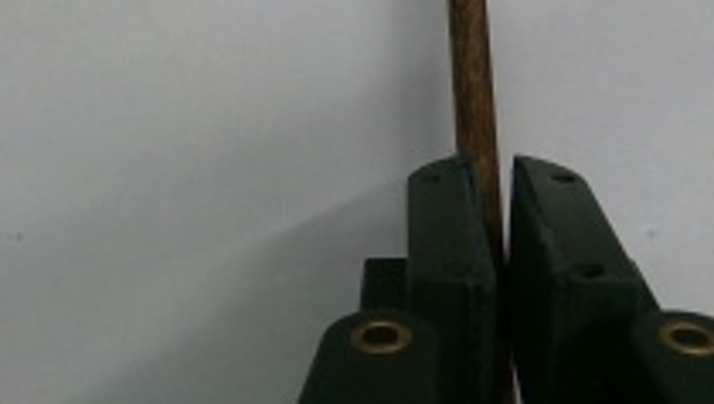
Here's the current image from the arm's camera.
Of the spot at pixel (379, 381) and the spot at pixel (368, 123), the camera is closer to the spot at pixel (379, 381).
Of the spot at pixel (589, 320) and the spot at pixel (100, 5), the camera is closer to the spot at pixel (589, 320).
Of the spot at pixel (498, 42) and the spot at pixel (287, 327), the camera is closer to the spot at pixel (287, 327).
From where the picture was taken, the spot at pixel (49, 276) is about 4.8 inches away.
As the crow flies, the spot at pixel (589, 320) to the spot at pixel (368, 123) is 2.7 inches.
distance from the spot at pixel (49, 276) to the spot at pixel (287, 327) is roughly 1.5 inches
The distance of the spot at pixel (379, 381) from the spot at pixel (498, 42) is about 3.8 inches.
